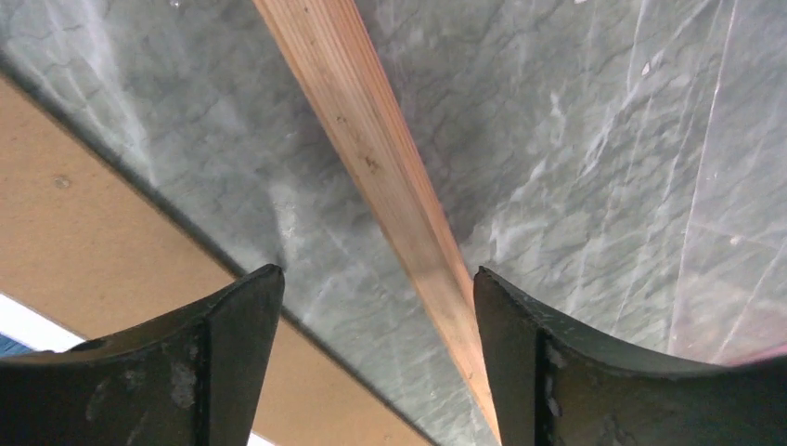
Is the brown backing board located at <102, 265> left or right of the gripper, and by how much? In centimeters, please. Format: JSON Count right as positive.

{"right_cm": -9.4}

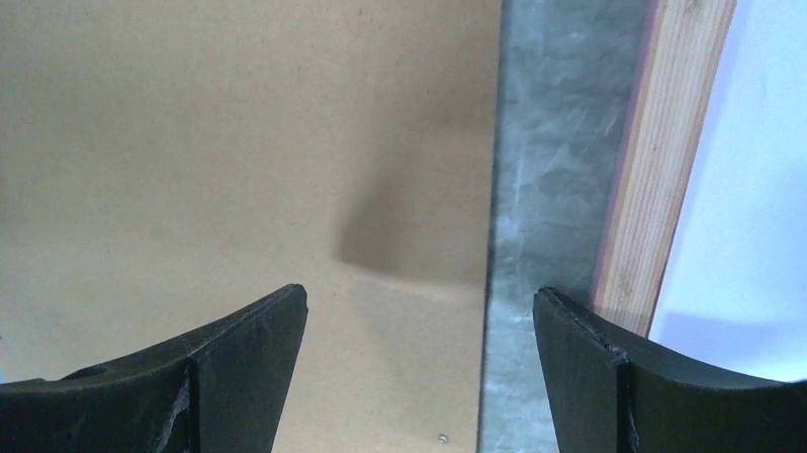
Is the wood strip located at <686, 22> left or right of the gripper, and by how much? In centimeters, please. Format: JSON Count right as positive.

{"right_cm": 6.9}

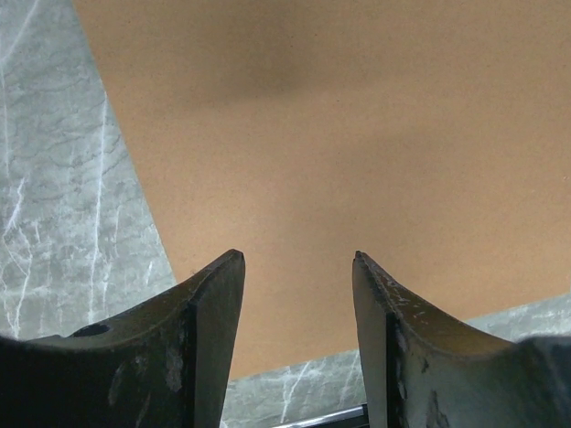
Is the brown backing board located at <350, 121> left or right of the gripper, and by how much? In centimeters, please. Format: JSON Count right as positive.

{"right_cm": 2.8}

